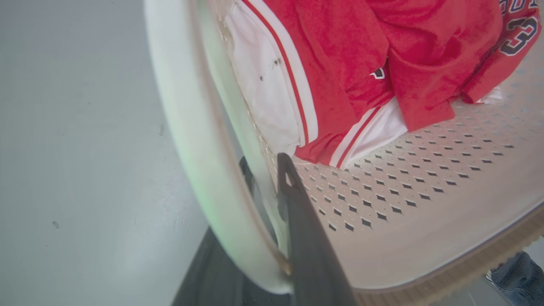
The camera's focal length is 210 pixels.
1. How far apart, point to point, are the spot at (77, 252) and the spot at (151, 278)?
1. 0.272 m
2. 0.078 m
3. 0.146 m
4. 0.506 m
3.
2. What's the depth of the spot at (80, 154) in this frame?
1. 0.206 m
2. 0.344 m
2.
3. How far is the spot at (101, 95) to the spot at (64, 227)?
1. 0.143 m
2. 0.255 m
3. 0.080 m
2.
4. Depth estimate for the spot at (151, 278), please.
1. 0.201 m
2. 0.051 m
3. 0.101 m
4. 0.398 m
4.
